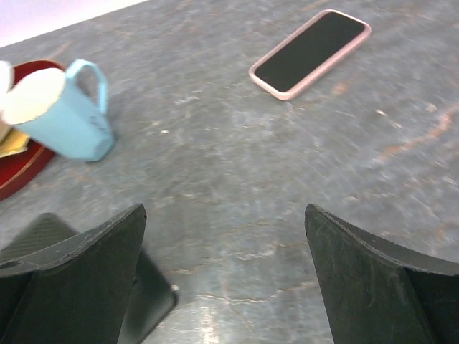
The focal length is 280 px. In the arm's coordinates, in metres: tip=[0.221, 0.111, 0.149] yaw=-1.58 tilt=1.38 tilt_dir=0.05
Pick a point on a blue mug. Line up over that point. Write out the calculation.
Blue mug: pixel (64, 115)
Where the gripper would land: (270, 263)
Offset right in the picture: about -0.204 m
Offset up in the picture: about 0.157 m
Picture right, in the arm's axes = (cos(yaw), sin(yaw)) = (cos(-1.58), sin(-1.58)) = (-0.009, -1.000)
Picture up, in the arm's axes = (-sin(yaw), cos(yaw)) = (1.000, -0.009)
Move = offset right * picture right + offset up * picture up = -0.204 * (-0.009, -1.000) + 0.157 * (1.000, -0.009) = (0.159, 0.203) m
Target = tip + move = (0.221, 0.111) + (0.159, 0.203) = (0.380, 0.314) m
Length of the move = sqrt(0.159^2 + 0.203^2) = 0.258 m
Already lined up (within 0.02 m)? 0.258 >= 0.02, so no
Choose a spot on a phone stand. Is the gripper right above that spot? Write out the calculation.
Phone stand: pixel (154, 301)
Where the gripper would land: (270, 263)
Offset right in the picture: about -0.118 m
Offset up in the picture: about -0.030 m
Picture right, in the arm's axes = (cos(yaw), sin(yaw)) = (cos(-1.58), sin(-1.58)) = (-0.009, -1.000)
Picture up, in the arm's axes = (-sin(yaw), cos(yaw)) = (1.000, -0.009)
Move = offset right * picture right + offset up * picture up = -0.118 * (-0.009, -1.000) + (-0.030) * (1.000, -0.009) = (-0.029, 0.118) m
Target = tip + move = (0.221, 0.111) + (-0.029, 0.118) = (0.192, 0.229) m
Length of the move = sqrt((-0.029)^2 + 0.118^2) = 0.122 m
Lined up (within 0.02 m)? 0.122 >= 0.02, so no
